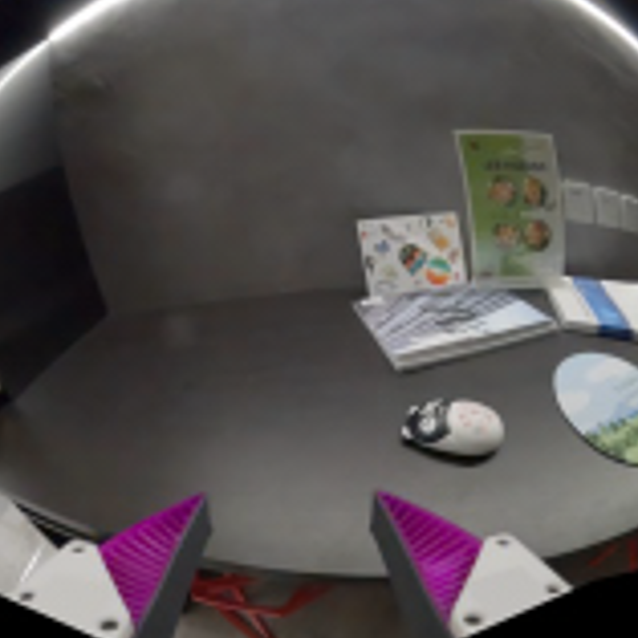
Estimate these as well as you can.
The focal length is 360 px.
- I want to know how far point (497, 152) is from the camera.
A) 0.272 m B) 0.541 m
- B
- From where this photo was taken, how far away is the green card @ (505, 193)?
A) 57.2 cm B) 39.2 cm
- A
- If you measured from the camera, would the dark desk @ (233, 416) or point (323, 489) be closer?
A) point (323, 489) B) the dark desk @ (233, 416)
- A
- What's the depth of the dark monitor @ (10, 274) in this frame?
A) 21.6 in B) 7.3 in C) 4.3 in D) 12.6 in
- A
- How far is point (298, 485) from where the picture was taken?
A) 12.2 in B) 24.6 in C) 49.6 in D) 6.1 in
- A
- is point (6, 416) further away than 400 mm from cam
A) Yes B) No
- A
